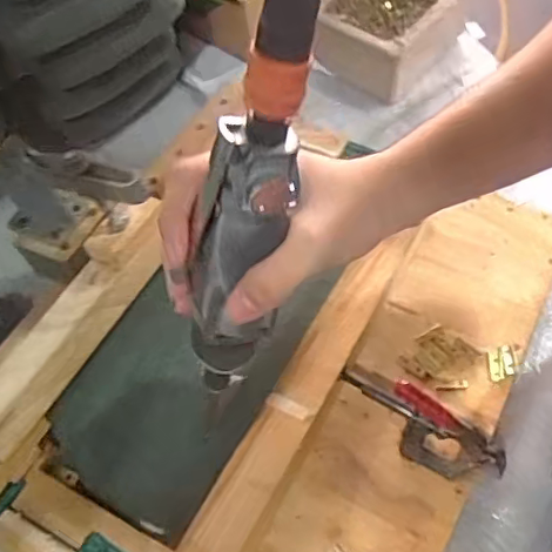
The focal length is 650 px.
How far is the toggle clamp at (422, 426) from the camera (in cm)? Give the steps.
Edges: (347, 365), (499, 474)
Real span: about 15.9 cm
Span in pixels = sqrt((499 - 347)^2 + (474 - 365)^2) = 187 px
Depth = focal length * real span / span in pixels = 650 * 15.9 / 187 = 55.3 cm
